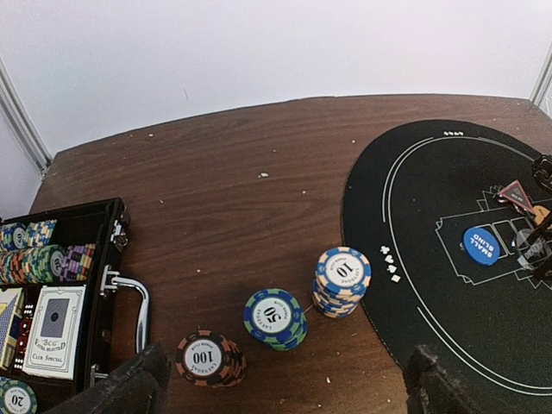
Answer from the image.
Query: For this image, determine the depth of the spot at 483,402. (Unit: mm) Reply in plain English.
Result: Measured from the camera, the spot at 483,402 is 52 mm away.
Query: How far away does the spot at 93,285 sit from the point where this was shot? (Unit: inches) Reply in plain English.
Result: In this image, the depth of the spot at 93,285 is roughly 8.5 in.
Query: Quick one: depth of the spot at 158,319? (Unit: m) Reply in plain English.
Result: Seen from the camera, the spot at 158,319 lies at a depth of 0.233 m.
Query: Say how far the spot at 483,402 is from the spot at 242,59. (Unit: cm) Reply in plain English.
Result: Straight-line distance, the spot at 483,402 to the spot at 242,59: 47.4 cm.
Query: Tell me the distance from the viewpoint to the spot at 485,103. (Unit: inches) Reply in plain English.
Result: The camera is separated from the spot at 485,103 by 19.5 in.
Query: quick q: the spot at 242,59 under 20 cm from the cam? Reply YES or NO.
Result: NO.
